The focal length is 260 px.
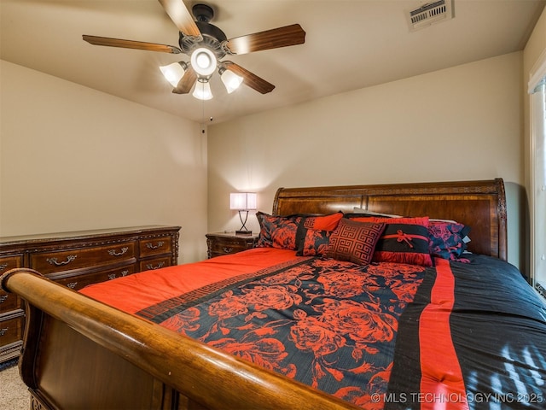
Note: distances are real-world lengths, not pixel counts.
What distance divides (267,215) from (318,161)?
3.30ft

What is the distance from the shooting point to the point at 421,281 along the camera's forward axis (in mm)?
1480

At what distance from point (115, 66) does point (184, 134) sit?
5.19ft

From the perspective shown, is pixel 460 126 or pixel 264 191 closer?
pixel 460 126

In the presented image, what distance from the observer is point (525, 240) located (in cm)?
229

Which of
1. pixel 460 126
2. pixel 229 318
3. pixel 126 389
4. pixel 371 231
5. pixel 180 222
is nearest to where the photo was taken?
pixel 126 389

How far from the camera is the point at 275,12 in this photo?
6.00ft

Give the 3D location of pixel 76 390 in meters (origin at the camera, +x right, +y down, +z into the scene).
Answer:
(-0.70, 0.66, 0.93)

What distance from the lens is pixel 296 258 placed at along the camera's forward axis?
218 centimetres

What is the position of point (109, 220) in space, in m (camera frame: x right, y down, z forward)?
(-1.99, 0.19, 3.19)

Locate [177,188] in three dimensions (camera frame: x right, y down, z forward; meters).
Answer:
(-1.46, -0.25, 3.97)

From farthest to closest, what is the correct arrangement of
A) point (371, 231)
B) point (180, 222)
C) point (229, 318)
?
point (180, 222), point (371, 231), point (229, 318)

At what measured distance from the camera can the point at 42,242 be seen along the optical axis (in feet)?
7.13

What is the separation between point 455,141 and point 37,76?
4175 mm

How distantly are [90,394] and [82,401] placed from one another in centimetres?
7

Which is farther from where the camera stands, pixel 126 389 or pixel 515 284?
pixel 515 284

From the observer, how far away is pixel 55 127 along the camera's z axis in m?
2.74

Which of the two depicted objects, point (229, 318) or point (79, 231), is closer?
point (229, 318)

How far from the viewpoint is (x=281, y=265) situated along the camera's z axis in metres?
1.93

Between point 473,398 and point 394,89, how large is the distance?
2.96 m

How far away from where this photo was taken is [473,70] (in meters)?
2.49

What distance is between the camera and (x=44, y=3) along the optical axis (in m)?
1.76

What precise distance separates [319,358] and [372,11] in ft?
7.09
